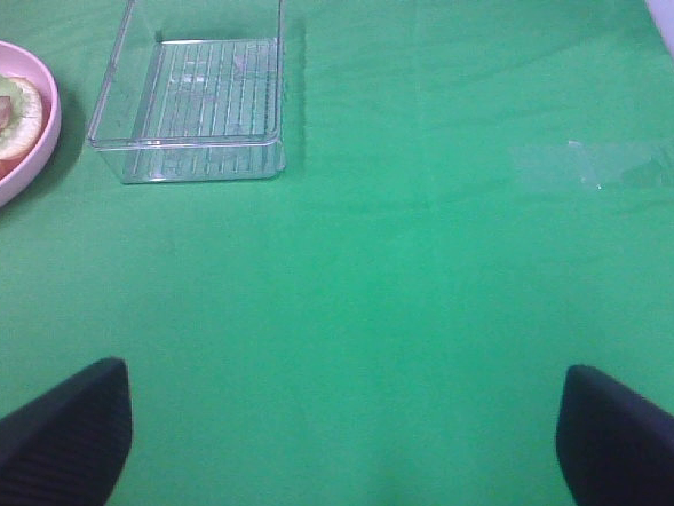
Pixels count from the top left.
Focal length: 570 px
To be in line with the slice seen at (7,148), the fingertips should slide 24.3 centimetres left.
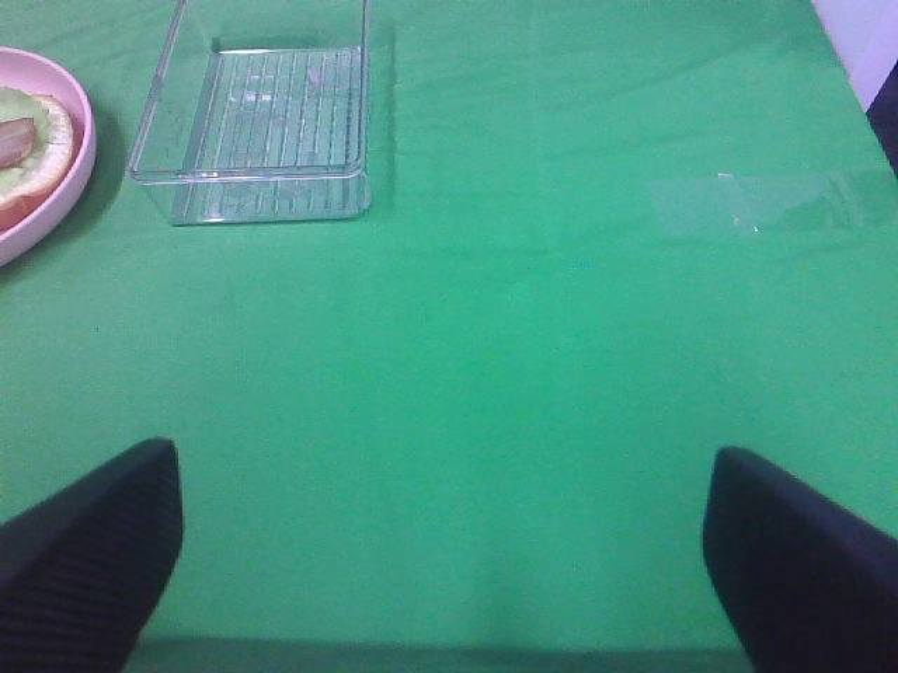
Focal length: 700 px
To be in line with the slice seen at (30,181), the fingertips should slide 24.4 centimetres left.
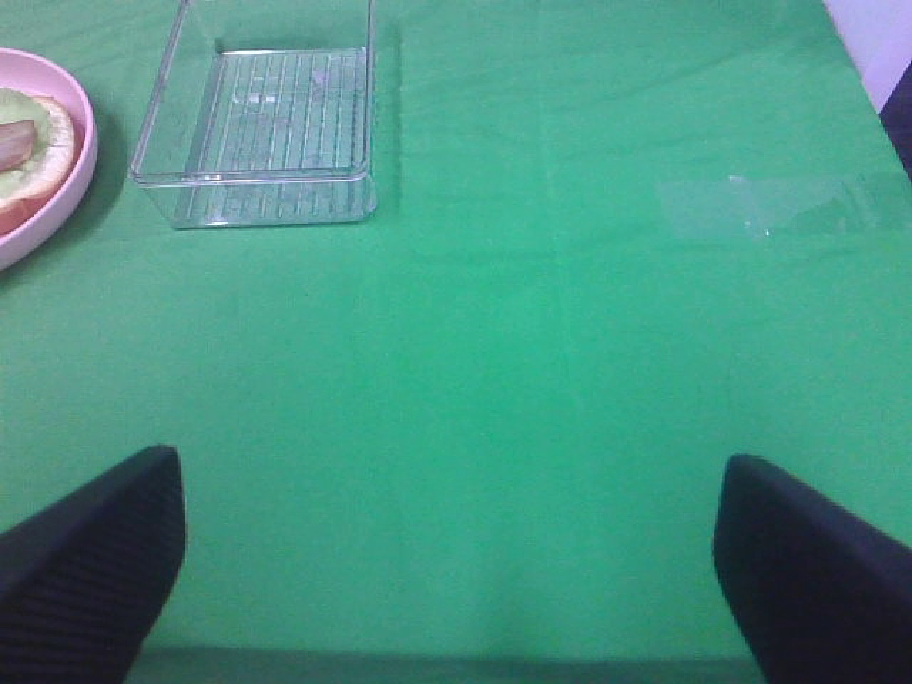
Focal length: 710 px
To be in line with the slice seen at (30,184), the fingertips should slide 24.4 centimetres left.
